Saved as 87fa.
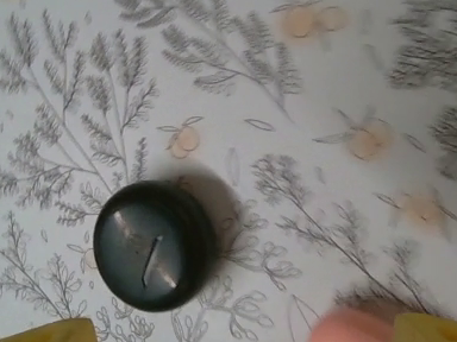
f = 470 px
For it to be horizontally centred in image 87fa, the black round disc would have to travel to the right.
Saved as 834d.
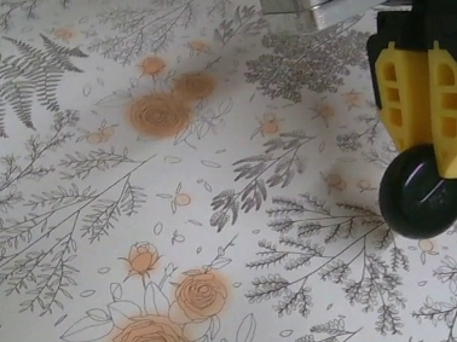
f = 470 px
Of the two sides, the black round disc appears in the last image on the right.
